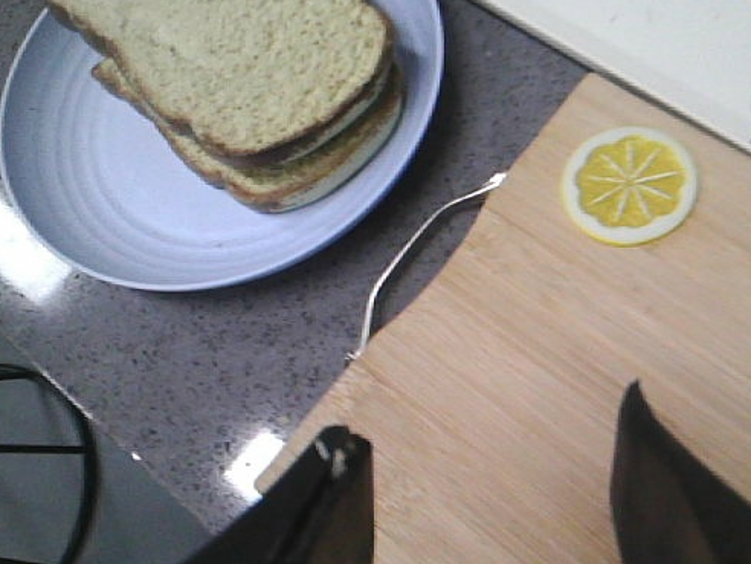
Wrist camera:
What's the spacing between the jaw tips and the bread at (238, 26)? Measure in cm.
Something like 28.5 cm.
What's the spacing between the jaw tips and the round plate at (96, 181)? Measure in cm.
Something like 34.3 cm.
